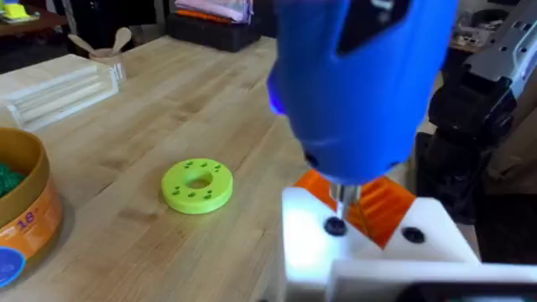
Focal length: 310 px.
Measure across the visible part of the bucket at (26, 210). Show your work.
Real size ≈ 12.9 cm
Edges: (31, 134), (31, 268)
Size in the image = 268 - 134 = 134 px
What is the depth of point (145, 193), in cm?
39.3
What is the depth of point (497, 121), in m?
0.376
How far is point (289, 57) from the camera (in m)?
0.081
